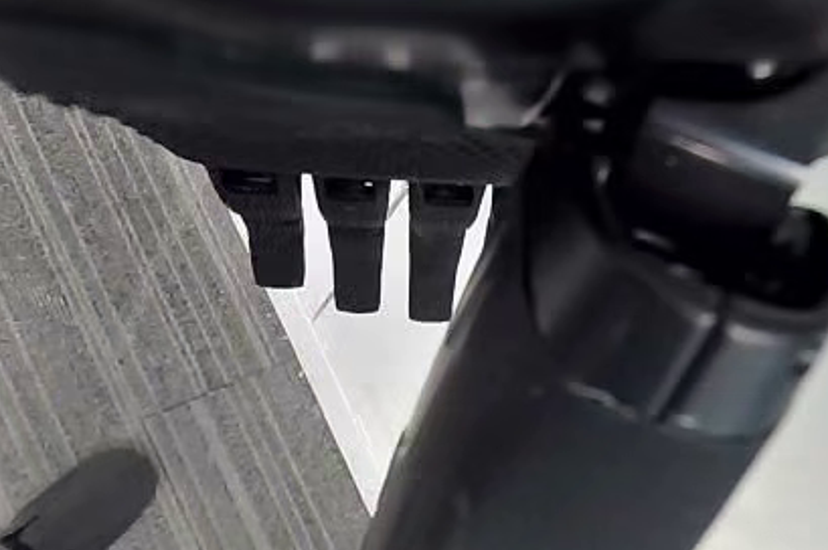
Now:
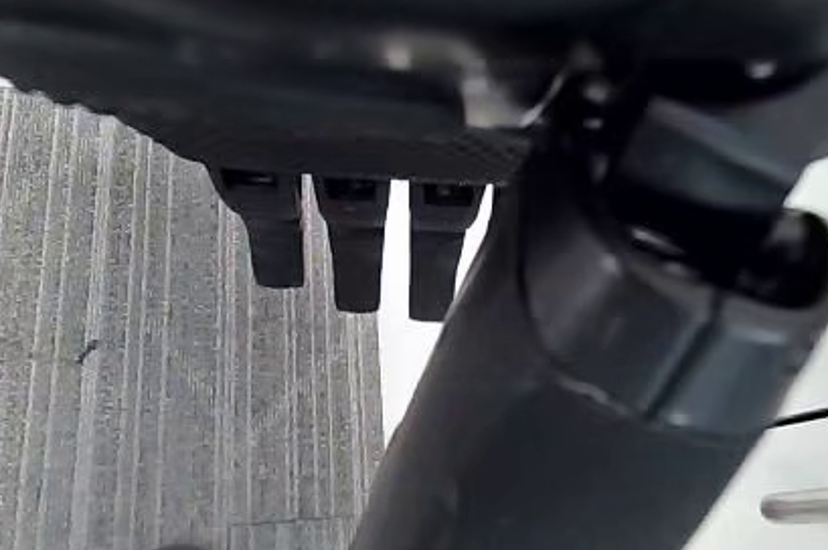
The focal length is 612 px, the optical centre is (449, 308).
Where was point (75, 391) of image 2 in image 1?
out of view
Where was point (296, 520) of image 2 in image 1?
[207, 393]
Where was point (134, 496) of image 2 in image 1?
[29, 424]
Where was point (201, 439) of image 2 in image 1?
[75, 350]
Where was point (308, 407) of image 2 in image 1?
[173, 284]
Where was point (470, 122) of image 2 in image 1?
on the gripper
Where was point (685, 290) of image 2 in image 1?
on the gripper
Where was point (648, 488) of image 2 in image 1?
on the gripper
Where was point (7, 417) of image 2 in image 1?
out of view
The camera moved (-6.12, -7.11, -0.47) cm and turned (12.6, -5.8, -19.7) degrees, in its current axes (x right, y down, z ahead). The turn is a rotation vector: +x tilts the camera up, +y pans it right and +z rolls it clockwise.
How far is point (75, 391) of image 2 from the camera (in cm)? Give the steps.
In image 1: out of view, so can't triangulate
Depth by eye ≈ 55.5 cm
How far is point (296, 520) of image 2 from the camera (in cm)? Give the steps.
In image 1: (207, 393)
Lens distortion: small
With the camera's turn undone = (207, 393) rotated by (-12.6, 5.8, 19.7) degrees = (230, 449)
Parallax in y = 449 - 520 = -71 px
Pixels from centre = 449 - 308 = 141 px
Depth = (focal length × move down - pixels from centre × move ahead) / parallax = (612 × (-7.11) - 141 × (-0.47)) / (-71) = (-4351.32 - (-66.27)) / (-71) = -4285.05 / (-71) = 60.4 cm
